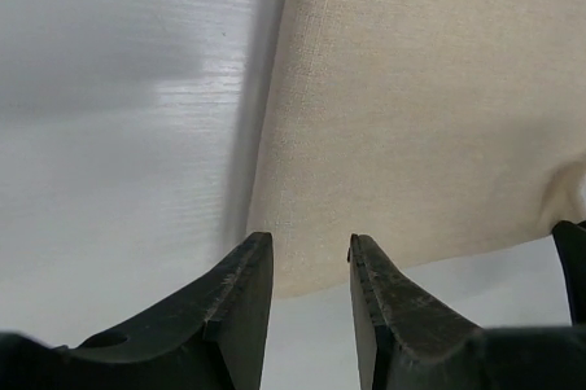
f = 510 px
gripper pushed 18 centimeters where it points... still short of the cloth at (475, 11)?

Nope.

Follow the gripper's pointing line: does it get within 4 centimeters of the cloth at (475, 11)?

Nope.

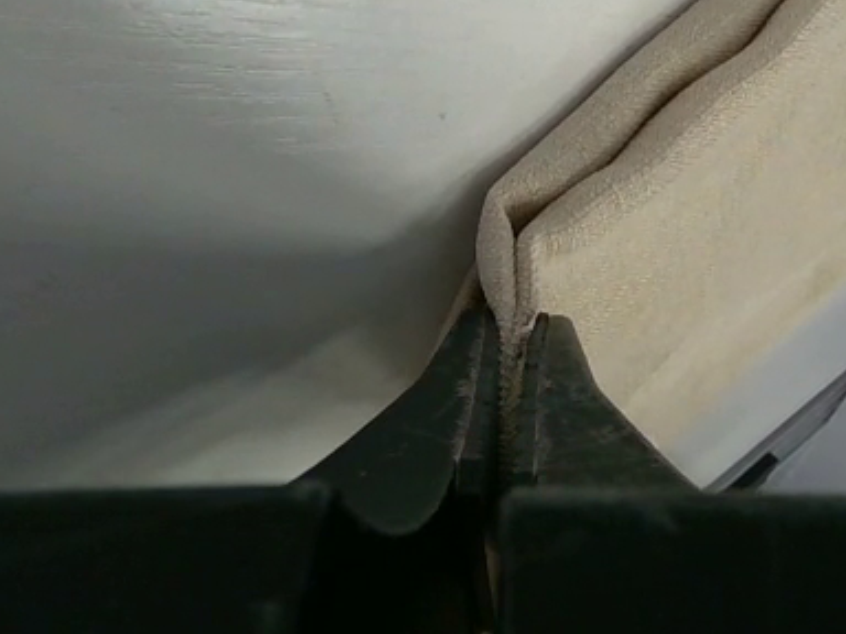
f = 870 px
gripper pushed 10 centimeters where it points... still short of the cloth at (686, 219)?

Nope.

